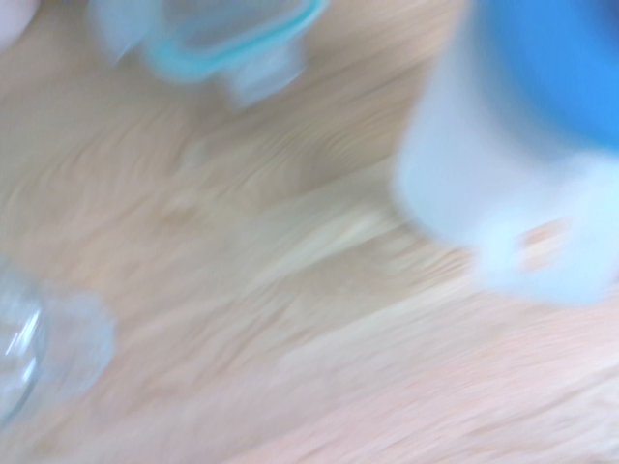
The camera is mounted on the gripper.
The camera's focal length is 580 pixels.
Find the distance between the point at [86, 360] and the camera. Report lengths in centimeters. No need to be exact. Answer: 41 centimeters
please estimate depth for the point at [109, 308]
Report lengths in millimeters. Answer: 422 millimeters
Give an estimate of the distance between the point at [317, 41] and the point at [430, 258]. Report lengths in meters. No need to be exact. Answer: 0.19 meters
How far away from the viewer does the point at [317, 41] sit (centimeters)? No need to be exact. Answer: 45 centimeters
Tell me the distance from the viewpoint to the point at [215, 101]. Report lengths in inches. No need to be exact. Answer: 18 inches
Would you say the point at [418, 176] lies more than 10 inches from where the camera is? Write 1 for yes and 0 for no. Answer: 1
